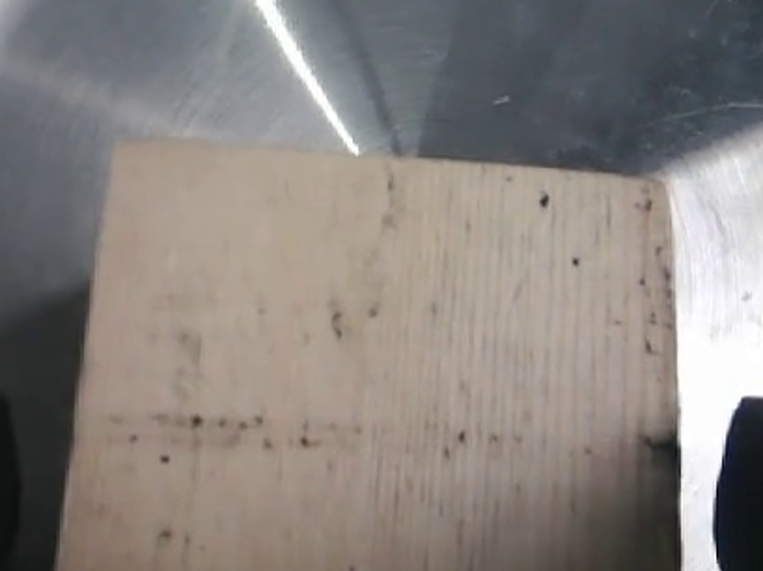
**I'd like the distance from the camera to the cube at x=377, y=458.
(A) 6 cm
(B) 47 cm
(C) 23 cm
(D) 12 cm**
D

